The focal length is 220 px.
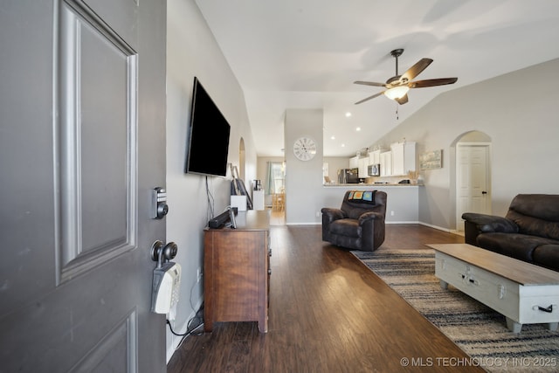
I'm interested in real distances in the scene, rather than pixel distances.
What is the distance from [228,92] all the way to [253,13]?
1.05 metres

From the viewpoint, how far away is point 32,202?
0.32m

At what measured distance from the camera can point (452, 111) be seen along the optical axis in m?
4.68

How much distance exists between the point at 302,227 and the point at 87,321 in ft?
16.2

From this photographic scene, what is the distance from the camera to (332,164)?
9.84 meters

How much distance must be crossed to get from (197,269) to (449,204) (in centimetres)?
522

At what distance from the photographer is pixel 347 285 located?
2.34 m

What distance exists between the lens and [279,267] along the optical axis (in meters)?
2.80

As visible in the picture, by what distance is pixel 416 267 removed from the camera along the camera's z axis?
2770 millimetres

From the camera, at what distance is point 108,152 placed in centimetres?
48

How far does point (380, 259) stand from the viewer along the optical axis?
308 cm

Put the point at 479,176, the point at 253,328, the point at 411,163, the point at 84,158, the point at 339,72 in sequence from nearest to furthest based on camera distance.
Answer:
1. the point at 84,158
2. the point at 253,328
3. the point at 339,72
4. the point at 479,176
5. the point at 411,163

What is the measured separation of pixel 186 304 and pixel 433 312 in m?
2.00

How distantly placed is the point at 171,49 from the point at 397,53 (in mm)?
2892

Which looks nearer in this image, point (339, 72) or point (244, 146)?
point (339, 72)

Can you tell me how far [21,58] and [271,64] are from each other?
3.32m

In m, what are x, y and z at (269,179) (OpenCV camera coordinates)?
(-0.45, -0.31, 9.80)

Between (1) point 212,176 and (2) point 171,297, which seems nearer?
(2) point 171,297

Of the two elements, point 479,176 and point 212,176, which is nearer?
point 212,176

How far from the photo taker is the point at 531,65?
3381 mm

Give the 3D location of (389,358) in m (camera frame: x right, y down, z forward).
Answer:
(0.70, 1.09, 1.40)

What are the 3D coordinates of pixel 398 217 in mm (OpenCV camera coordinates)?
(3053, 805, 5664)

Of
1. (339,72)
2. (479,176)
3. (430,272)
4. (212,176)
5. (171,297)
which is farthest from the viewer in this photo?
(479,176)
